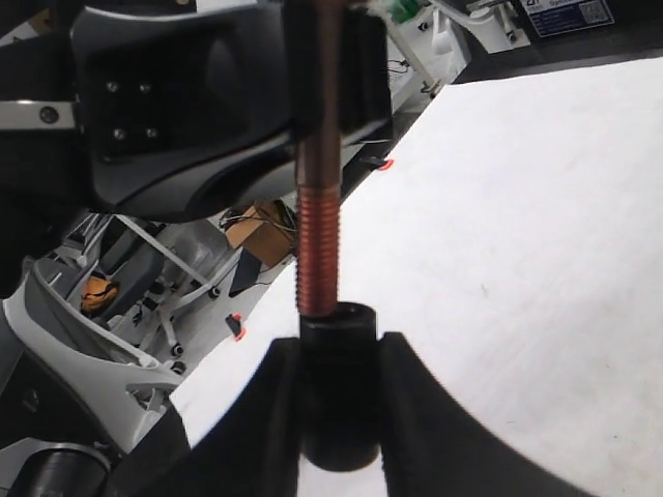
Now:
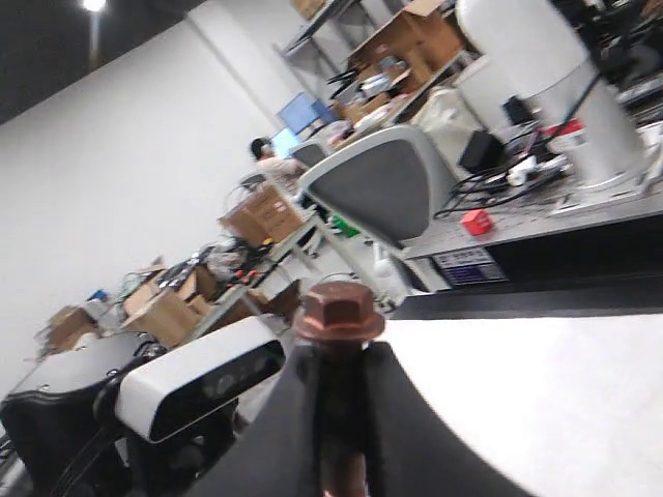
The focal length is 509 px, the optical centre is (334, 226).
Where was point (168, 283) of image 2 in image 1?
hidden
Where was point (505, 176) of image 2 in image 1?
out of view
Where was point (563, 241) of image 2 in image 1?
out of view
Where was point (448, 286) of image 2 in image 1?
[532, 40]
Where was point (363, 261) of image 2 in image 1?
[416, 48]
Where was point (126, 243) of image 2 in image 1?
hidden
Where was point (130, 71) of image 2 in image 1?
out of view
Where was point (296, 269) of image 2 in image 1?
hidden
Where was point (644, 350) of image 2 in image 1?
out of view
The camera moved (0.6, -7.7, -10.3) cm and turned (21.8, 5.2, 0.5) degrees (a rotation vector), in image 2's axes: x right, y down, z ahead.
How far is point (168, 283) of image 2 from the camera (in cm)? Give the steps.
Match in image 1: hidden, so can't triangulate
Depth ≈ 252.8 cm
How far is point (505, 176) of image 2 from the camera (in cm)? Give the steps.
Match in image 1: out of view, so can't triangulate
Depth ≈ 86.7 cm
